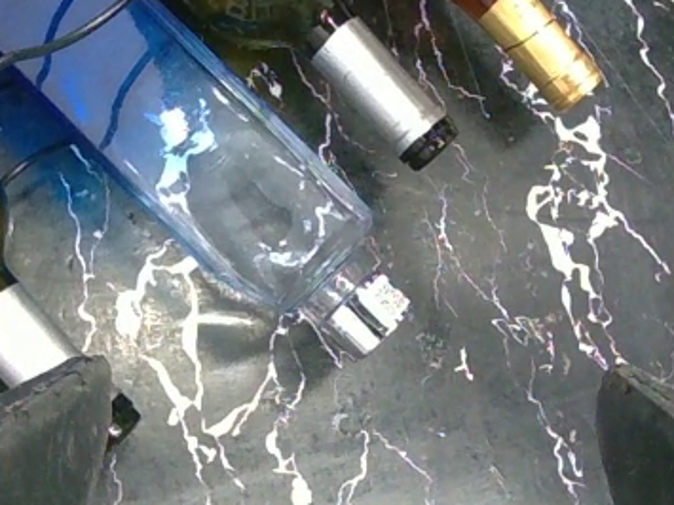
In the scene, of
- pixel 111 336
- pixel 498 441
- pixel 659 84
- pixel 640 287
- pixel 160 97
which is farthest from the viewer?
pixel 659 84

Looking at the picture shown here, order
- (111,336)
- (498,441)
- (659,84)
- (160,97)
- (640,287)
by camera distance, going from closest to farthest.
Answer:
(160,97)
(111,336)
(498,441)
(640,287)
(659,84)

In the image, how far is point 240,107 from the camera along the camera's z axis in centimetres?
31.3

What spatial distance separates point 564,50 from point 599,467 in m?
0.21

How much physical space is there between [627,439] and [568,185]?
12.88 inches

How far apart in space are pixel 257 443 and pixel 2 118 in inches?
7.24

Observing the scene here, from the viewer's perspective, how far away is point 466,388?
0.40m

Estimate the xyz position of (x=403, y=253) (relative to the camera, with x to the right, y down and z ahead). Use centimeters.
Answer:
(3.3, 0.1, 40.7)

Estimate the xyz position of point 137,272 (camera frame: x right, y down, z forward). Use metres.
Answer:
(-0.089, 0.009, 0.371)

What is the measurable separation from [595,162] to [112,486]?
11.75 inches

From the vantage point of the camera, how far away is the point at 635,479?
0.13 metres

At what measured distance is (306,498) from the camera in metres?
0.37

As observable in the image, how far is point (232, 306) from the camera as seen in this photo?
1.242ft

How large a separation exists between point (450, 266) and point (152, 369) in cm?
15.3

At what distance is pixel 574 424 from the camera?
1.340ft

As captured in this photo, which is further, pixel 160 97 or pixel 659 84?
pixel 659 84

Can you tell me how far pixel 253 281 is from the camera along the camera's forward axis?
0.30 meters

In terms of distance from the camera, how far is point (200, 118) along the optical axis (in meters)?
0.31

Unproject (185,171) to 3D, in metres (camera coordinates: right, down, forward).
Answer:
(-0.056, -0.030, 0.308)

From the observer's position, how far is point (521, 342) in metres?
0.41

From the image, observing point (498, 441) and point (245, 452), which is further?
point (498, 441)

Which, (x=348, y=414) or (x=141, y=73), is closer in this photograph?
(x=141, y=73)

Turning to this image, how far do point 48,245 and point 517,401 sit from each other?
0.23 meters
